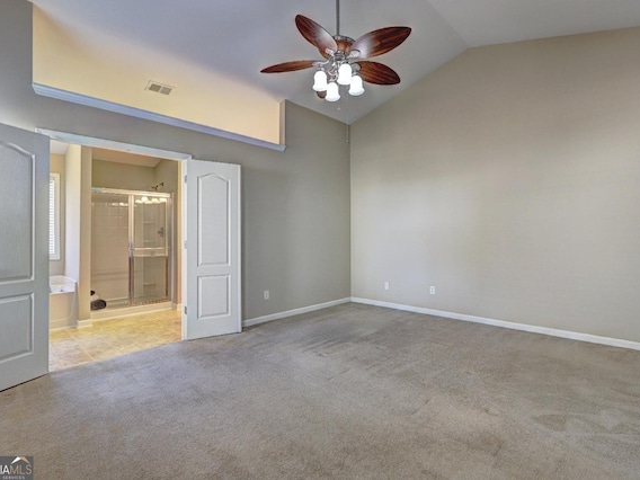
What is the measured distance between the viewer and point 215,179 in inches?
172

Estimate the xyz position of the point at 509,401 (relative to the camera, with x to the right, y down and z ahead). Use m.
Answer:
(1.45, 1.24, 2.63)

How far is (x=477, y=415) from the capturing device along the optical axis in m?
2.43

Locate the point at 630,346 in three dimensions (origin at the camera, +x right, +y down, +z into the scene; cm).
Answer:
(348, 119, 383)

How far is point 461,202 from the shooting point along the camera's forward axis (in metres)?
5.12

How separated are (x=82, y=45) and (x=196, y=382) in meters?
3.51

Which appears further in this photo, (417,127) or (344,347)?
(417,127)

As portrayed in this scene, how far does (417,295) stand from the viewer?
558 centimetres

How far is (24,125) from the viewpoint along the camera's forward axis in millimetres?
3112

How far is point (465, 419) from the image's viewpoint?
2366 mm

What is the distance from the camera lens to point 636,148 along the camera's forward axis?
3786 millimetres

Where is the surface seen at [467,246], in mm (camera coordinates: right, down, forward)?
(2165, 92, 5056)

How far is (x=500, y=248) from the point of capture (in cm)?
476

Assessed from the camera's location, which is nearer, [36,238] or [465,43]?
[36,238]

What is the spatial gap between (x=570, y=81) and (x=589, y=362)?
3.26m

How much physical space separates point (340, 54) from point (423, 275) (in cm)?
370

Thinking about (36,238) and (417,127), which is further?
(417,127)

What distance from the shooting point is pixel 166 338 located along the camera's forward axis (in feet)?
14.3

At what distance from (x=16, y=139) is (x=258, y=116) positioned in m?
3.25

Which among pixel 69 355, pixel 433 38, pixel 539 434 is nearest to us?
pixel 539 434

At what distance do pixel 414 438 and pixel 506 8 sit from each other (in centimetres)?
443

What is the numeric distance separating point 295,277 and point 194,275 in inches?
68.5

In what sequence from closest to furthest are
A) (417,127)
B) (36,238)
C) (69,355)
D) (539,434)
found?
(539,434) → (36,238) → (69,355) → (417,127)
